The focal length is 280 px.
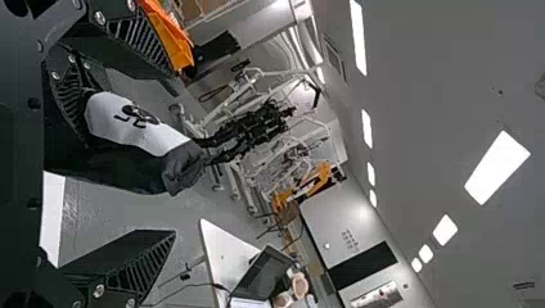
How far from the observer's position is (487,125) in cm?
253.6

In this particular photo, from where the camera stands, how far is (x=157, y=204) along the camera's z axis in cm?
224.6

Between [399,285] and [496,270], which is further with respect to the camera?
[399,285]

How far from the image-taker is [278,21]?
5.02 metres

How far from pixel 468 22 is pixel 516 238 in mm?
2381

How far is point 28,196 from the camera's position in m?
0.08

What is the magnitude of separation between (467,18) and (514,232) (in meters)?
2.34

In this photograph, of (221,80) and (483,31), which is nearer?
(483,31)

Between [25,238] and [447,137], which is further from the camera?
[447,137]

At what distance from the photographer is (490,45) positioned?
2.10m

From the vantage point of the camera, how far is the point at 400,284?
7248 mm

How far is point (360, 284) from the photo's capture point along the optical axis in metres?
7.40

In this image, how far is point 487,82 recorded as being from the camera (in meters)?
2.29

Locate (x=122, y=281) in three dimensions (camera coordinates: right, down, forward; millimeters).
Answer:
(-69, 58, 123)

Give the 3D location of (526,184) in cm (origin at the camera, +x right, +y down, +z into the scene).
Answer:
(223.5, 28.3, 248.1)

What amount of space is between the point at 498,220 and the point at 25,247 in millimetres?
4078

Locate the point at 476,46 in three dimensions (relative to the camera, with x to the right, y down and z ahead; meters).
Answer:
(1.603, -0.854, 2.224)

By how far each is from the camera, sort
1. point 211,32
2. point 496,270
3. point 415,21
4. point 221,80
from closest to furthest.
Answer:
point 415,21, point 496,270, point 211,32, point 221,80

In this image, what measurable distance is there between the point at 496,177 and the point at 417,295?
19.117 feet

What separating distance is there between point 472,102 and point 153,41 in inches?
121.95

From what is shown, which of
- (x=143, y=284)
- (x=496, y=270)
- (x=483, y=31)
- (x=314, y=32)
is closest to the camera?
(x=143, y=284)

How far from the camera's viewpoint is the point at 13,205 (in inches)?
3.01

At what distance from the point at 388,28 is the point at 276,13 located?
2349 mm
